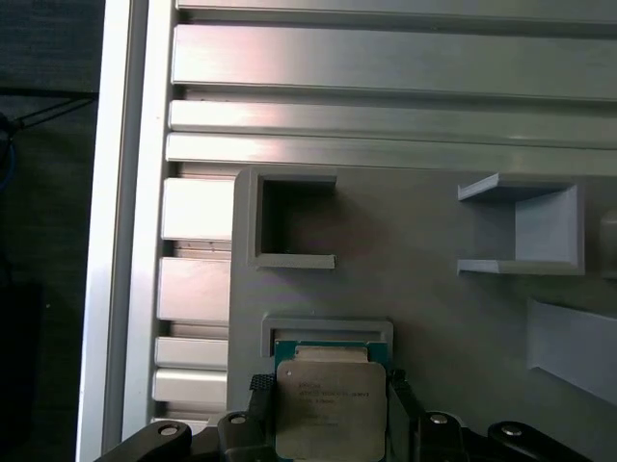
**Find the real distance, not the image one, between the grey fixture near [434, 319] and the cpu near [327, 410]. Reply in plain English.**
7.0 cm or so.

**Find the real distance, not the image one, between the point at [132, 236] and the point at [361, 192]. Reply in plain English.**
11.7 cm or so.

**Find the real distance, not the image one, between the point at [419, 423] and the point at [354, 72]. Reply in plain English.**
16.0 cm or so.

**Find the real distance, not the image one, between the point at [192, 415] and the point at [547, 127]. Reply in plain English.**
22.8 cm or so.

